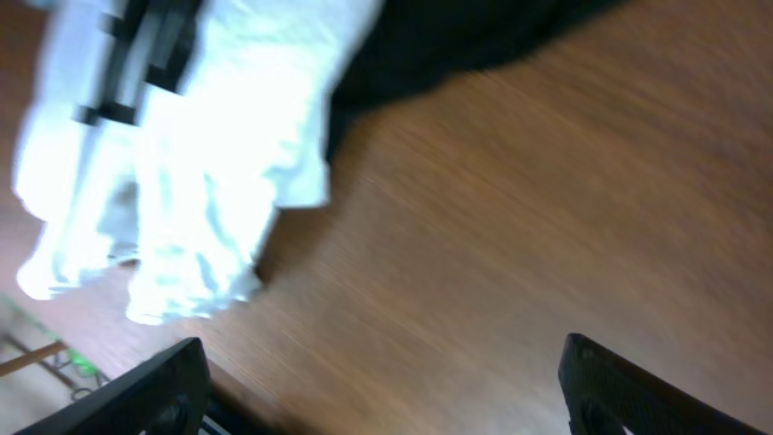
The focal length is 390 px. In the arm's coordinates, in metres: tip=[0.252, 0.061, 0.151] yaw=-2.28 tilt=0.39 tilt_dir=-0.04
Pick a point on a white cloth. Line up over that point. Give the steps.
White cloth: pixel (162, 192)
Where the gripper would land: (449, 235)
Offset right in the picture ≈ -0.162 m
Offset up in the picture ≈ 0.027 m
Picture right, in the arm's axes = (cos(yaw), sin(yaw)) = (cos(-2.28), sin(-2.28)) = (-0.651, -0.759)
Picture up, in the arm's axes = (-sin(yaw), cos(yaw)) = (0.759, -0.651)
Move = offset right × picture right + offset up × picture up = -0.162 × (-0.651, -0.759) + 0.027 × (0.759, -0.651) = (0.126, 0.105) m
Goal = tip + move = (0.252, 0.061) + (0.126, 0.105) = (0.378, 0.166) m
Length of the move = √(0.126² + 0.105²) = 0.164 m
Lined up before moving (within 0.02 m)? 0.164 ≥ 0.02, so no
